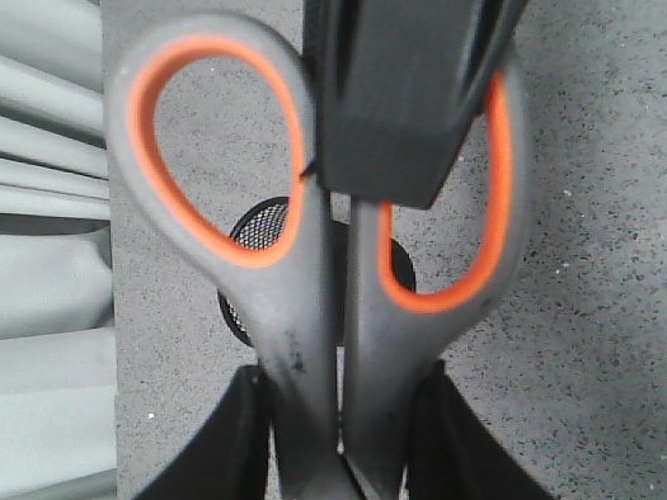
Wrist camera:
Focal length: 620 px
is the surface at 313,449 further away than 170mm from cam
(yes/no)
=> No.
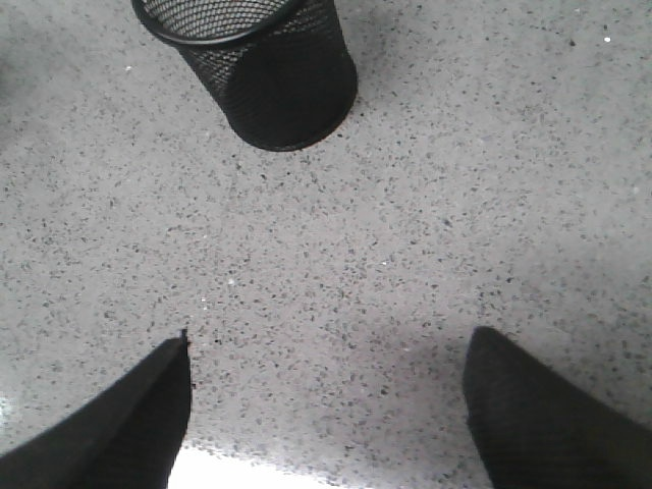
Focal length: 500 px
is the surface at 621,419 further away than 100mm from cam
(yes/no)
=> No.
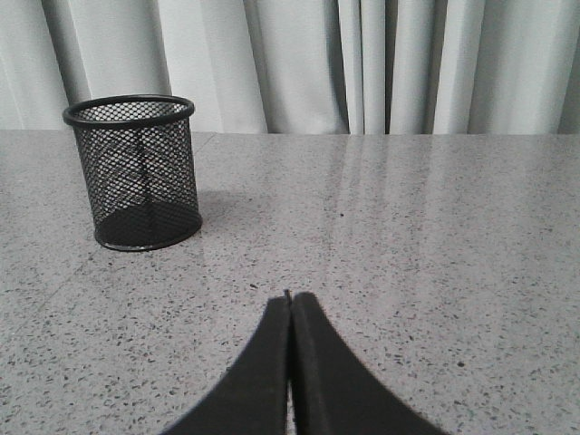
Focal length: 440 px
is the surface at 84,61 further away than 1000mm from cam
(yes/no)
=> No.
